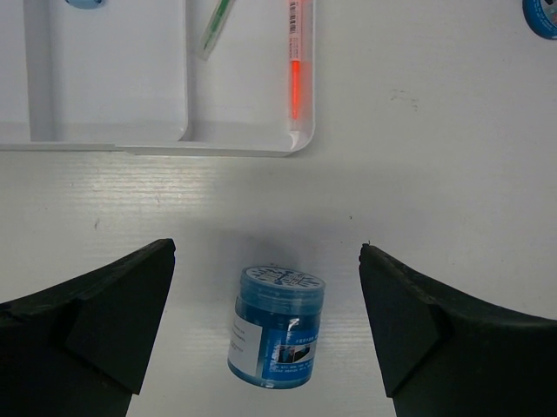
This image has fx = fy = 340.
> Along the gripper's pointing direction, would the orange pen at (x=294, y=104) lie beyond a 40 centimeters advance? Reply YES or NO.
NO
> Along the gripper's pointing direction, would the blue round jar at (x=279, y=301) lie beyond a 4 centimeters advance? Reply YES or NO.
NO
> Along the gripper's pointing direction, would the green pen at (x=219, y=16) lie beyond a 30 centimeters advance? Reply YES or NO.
NO
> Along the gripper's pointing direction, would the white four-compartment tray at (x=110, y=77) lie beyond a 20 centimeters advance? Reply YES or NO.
NO
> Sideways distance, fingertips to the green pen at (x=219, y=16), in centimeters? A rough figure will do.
That's 4 centimeters to the left.
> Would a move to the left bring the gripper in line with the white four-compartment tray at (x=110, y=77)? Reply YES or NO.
YES
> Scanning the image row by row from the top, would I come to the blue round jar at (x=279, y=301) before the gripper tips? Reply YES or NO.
NO.
